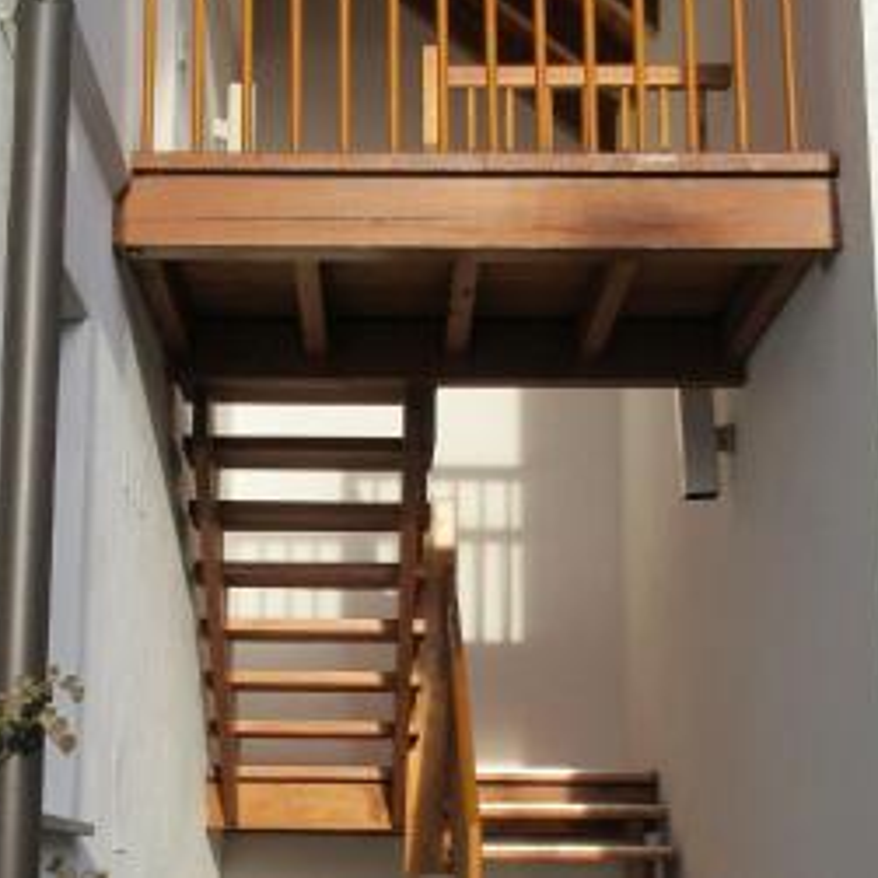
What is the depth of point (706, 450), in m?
6.52
